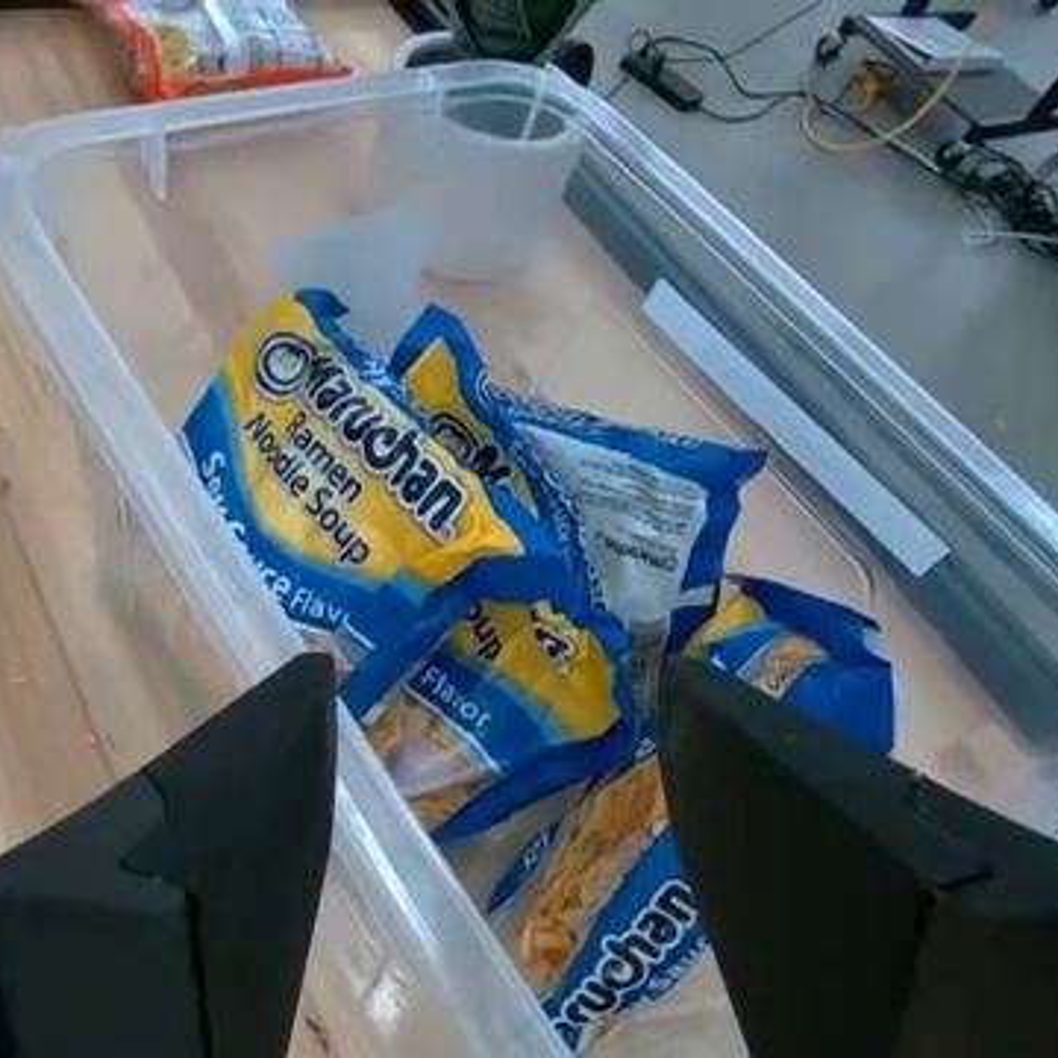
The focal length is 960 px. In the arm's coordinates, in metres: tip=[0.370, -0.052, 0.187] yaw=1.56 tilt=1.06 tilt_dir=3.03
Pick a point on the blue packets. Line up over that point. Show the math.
Blue packets: at (383, 486)
Where the gripper would land: (424, 852)
Offset right in the picture: about -0.001 m
Offset up in the picture: about 0.114 m
Picture right, in the arm's axes = (cos(yaw), sin(yaw)) = (cos(1.56), sin(1.56)) = (0.011, 1.000)
Picture up, in the arm's axes = (-sin(yaw), cos(yaw)) = (-1.000, 0.011)
Move = offset right * picture right + offset up * picture up = -0.001 * (0.011, 1.000) + 0.114 * (-1.000, 0.011) = (-0.114, 0.000) m
New position = tip + move = (0.370, -0.052) + (-0.114, 0.000) = (0.256, -0.052) m
Length of the move = sqrt((-0.114)^2 + 0.000^2) = 0.114 m
Lined up to begin with (within 0.02 m)? 0.114 >= 0.02, so no
